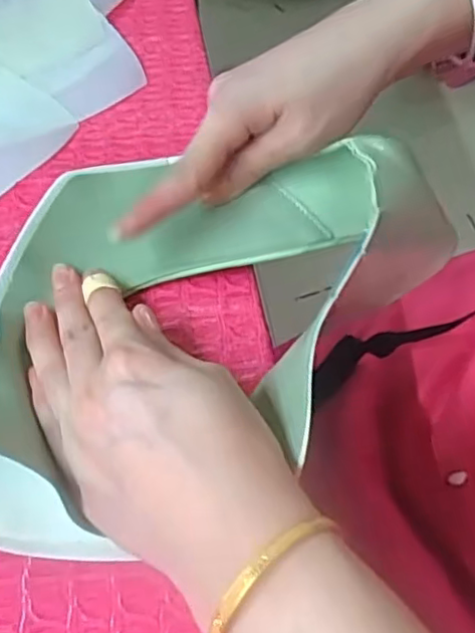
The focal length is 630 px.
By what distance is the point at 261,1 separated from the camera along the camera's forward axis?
1.674 meters

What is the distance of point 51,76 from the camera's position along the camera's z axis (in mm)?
343

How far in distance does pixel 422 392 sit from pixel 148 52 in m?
0.268

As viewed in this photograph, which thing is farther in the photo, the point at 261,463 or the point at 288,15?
the point at 288,15

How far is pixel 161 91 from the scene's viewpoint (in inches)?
13.72

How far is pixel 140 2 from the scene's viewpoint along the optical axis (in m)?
0.381

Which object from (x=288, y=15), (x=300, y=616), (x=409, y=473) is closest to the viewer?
(x=300, y=616)

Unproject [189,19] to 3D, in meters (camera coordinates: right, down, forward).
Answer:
(-0.030, -0.182, 0.380)

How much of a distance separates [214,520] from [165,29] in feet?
0.979

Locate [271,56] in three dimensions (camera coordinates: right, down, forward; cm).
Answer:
(1.4, -11.5, 28.1)

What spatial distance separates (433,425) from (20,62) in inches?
12.87

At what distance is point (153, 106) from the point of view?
342 millimetres

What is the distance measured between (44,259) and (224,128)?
98 millimetres

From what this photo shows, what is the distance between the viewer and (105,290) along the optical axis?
265 millimetres

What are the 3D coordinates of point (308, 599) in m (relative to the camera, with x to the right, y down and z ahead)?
(0.018, 0.076, 0.177)

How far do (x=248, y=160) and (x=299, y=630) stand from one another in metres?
0.188

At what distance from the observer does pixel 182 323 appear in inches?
11.11

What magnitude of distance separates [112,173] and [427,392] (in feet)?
0.807

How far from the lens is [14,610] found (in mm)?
222

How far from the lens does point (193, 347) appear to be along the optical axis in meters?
0.277

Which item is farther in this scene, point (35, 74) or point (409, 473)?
point (409, 473)

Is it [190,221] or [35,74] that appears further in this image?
[35,74]

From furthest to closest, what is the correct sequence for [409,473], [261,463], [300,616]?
[409,473], [261,463], [300,616]
